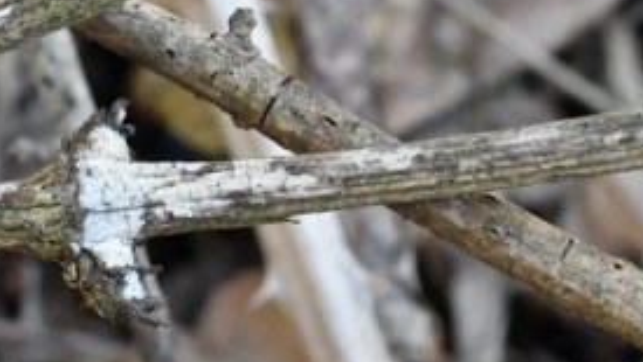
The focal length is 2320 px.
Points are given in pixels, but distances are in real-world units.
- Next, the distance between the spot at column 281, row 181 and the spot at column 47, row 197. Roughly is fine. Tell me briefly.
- Approximately 2 cm.
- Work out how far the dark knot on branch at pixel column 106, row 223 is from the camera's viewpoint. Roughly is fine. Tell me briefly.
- I'd estimate 19 cm.
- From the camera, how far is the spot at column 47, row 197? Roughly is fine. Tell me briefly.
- Depth: 19 cm.
